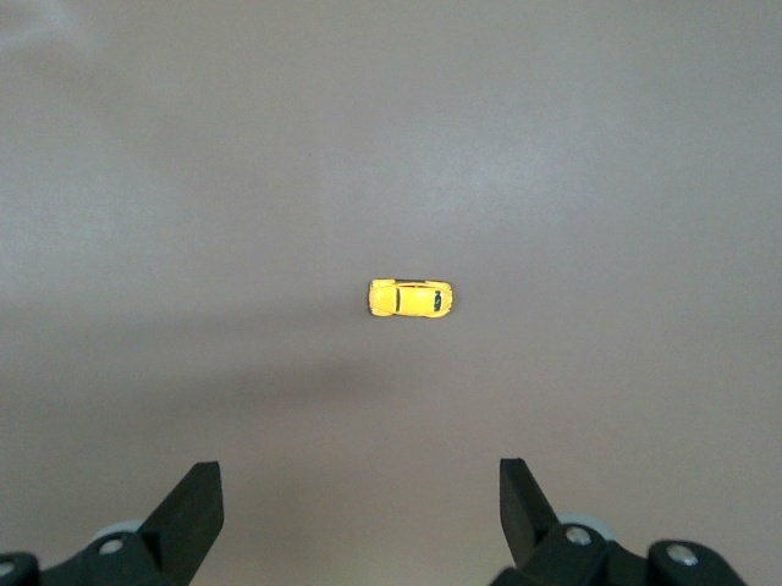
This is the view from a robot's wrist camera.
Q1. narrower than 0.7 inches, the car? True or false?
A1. false

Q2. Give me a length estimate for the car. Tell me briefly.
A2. Looks like 4.2 inches.

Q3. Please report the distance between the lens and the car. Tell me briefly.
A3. It's about 23.5 inches away.

